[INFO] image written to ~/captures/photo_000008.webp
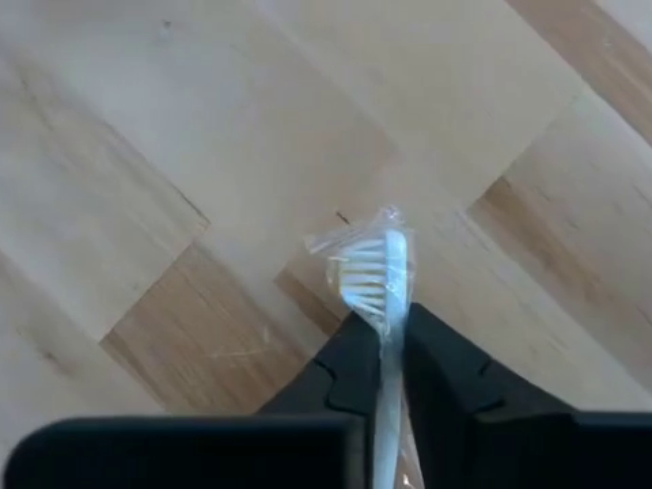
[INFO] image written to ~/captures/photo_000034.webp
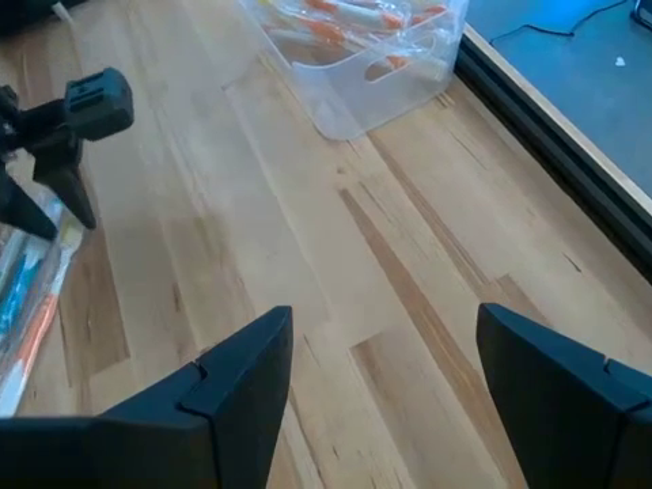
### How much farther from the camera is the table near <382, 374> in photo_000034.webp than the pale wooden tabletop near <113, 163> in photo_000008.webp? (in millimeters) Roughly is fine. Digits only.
156

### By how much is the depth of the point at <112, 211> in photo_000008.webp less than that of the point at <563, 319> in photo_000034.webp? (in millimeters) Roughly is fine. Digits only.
150

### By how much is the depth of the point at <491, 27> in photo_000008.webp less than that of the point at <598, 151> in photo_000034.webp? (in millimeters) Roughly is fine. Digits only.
201

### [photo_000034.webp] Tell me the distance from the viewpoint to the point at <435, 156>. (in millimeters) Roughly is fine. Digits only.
334

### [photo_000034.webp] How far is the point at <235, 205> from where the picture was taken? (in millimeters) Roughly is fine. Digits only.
345

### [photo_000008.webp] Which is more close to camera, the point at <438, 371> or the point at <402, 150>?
point at <438, 371>

